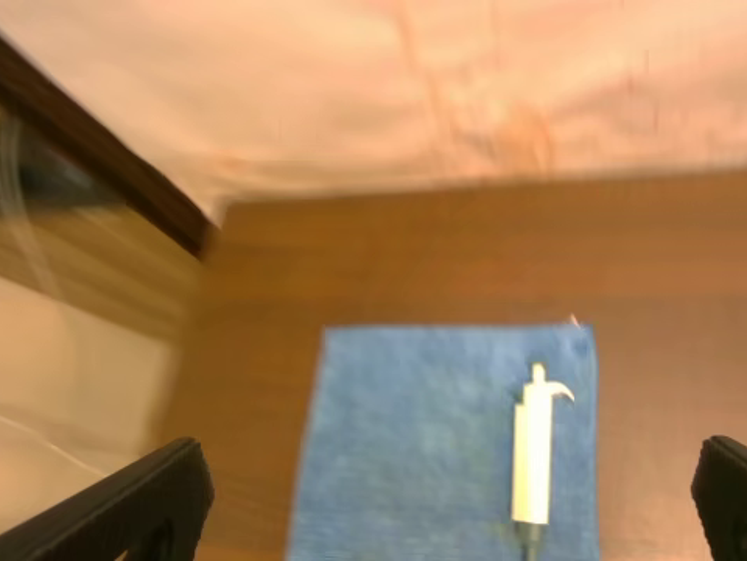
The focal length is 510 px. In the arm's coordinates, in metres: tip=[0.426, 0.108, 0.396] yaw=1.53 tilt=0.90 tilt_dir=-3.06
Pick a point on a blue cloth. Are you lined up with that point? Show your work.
Blue cloth: at (406, 457)
Where the gripper would land if it went straight down: (529, 503)
Error right in the picture ≈ -0.118 m
Error up in the picture ≈ 0.037 m
Picture right, in the arm's axes = (cos(yaw), sin(yaw)) = (cos(1.53), sin(1.53)) = (0.041, 0.999)
Picture up, in the arm's axes = (-sin(yaw), cos(yaw)) = (-0.999, 0.041)
Move = error right × picture right + error up × picture up = -0.118 × (0.041, 0.999) + 0.037 × (-0.999, 0.041) = (-0.042, -0.116) m
Target = tip + move = (0.426, 0.108) + (-0.042, -0.116) = (0.384, -0.008) m
Length of the move = √((-0.042)² + (-0.116)²) = 0.123 m
Lined up (within 0.02 m)? 0.123 ≥ 0.02, so no
